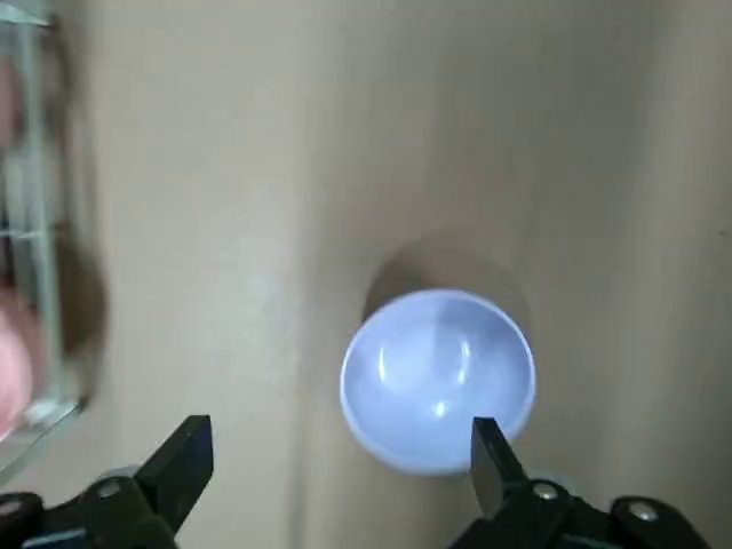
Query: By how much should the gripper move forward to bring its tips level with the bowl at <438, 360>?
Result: Roughly 19.5 centimetres
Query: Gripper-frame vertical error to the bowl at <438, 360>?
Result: 3.8 centimetres down
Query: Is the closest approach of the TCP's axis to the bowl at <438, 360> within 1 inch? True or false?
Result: False
